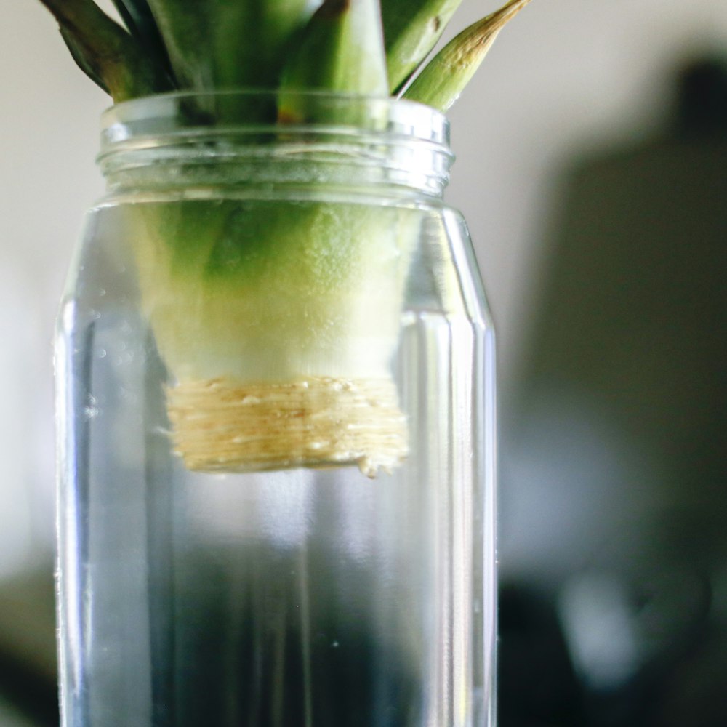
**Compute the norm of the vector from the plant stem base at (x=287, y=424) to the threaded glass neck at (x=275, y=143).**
around 5.0 cm

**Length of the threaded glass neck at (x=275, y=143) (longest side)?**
around 6.2 cm

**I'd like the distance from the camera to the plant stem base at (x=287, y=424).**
around 23.4 cm

